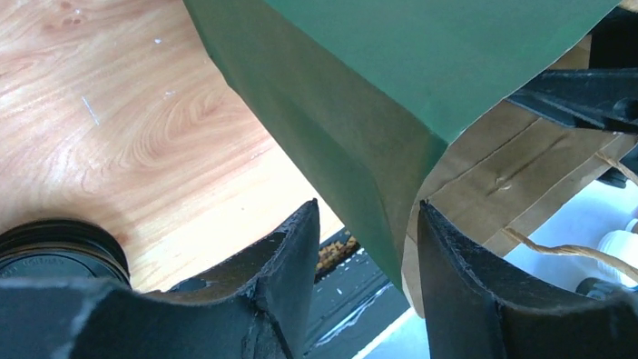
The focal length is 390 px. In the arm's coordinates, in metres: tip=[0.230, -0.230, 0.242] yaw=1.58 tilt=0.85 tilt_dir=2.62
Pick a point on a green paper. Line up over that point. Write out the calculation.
Green paper: pixel (374, 37)
Where the gripper would land: (368, 208)
Offset right in the picture: about -0.008 m
Offset up in the picture: about 0.060 m
Picture right, in the arm's axes = (cos(yaw), sin(yaw)) = (cos(1.58), sin(1.58)) = (-0.009, 1.000)
Picture up, in the arm's axes = (-sin(yaw), cos(yaw)) = (-1.000, -0.009)
Move = offset right * picture right + offset up * picture up = -0.008 * (-0.009, 1.000) + 0.060 * (-1.000, -0.009) = (-0.060, -0.009) m
Target = tip + move = (0.230, -0.230) + (-0.060, -0.009) = (0.170, -0.239) m
Distance to move = sqrt((-0.060)^2 + (-0.009)^2) = 0.061 m
Already lined up (within 0.02 m)? 0.061 >= 0.02, so no
